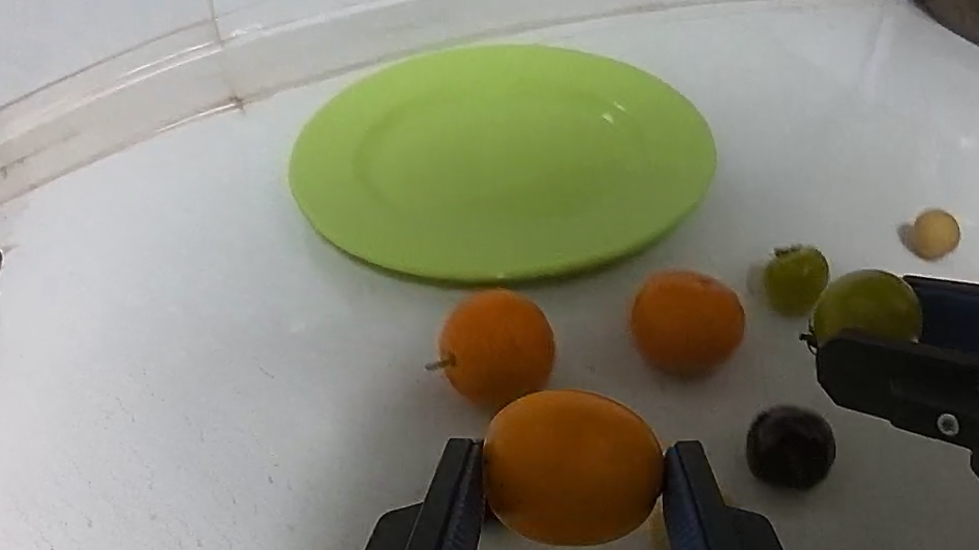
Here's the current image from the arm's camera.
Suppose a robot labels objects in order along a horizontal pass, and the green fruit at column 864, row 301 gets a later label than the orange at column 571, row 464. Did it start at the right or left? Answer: Left
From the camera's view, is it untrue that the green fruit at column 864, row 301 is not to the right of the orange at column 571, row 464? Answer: Yes
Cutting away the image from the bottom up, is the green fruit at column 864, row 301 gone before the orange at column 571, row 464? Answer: No
